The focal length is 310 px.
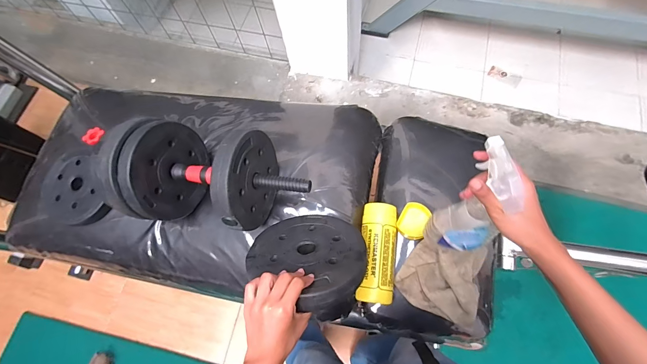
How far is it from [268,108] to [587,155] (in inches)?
50.47

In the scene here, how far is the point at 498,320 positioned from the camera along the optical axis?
3.723 ft

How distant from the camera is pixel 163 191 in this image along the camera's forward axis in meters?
0.563

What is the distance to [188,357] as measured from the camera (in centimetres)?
119.1

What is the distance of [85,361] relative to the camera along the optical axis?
1.131 metres

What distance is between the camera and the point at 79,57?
1.534 m

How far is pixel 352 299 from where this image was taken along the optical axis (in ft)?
1.896

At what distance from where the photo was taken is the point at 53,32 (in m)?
1.701

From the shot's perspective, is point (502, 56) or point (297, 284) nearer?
point (297, 284)

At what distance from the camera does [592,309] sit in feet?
1.068

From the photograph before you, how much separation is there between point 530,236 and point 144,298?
1.329 metres

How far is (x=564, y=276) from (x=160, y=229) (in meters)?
0.680

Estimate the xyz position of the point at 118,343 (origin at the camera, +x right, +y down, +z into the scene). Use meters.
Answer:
(-0.774, 0.610, 1.166)

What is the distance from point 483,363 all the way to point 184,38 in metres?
1.991

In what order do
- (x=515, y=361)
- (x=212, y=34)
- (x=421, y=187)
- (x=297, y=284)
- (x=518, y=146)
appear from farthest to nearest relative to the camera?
(x=212, y=34) > (x=518, y=146) > (x=515, y=361) > (x=421, y=187) > (x=297, y=284)

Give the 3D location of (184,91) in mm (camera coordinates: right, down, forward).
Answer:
(-686, -445, 1518)

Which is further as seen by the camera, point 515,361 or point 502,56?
point 502,56

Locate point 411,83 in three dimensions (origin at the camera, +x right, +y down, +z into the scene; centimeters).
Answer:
(49.9, -56.3, 176.1)

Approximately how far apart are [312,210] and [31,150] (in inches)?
31.68

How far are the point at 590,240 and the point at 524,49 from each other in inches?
44.87

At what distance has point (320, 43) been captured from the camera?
1301mm

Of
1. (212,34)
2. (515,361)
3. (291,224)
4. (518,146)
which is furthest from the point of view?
(212,34)

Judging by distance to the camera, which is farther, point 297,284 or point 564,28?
point 564,28
